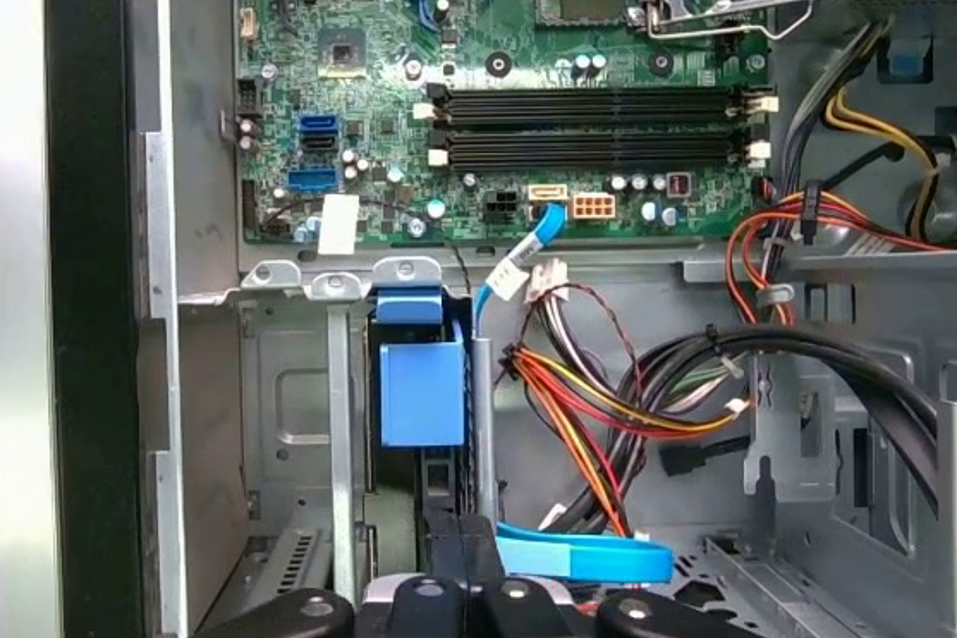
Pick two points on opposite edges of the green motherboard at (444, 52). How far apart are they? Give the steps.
Physical size ≈ 24.5 cm
Opposite edges: (237, 52), (767, 52)
Apparent size = 767 − 237 = 530 px
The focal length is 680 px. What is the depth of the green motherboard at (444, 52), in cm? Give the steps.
Depth = focal length × physical size / apparent size = 680 × 24.5 / 530 = 31.4 cm
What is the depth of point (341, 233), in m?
0.253
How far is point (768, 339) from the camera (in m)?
0.263
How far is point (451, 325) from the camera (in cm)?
18.3
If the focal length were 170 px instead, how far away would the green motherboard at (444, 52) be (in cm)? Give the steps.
Depth = focal length × physical size / apparent size = 170 × 24.5 / 530 = 7.9 cm
